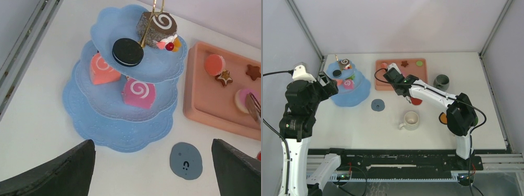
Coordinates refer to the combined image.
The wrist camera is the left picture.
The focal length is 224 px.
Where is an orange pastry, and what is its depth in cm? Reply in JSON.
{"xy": [215, 64], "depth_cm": 59.9}
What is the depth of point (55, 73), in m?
0.510
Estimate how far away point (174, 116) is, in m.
0.562
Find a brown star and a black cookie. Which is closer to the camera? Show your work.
Brown star: pixel (252, 71), depth ~ 66.0 cm
Black cookie: pixel (126, 51), depth ~ 32.7 cm
Depths: 32.7 < 66.0
Answer: black cookie
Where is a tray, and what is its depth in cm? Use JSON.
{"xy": [210, 104], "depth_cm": 58.6}
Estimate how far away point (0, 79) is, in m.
0.508
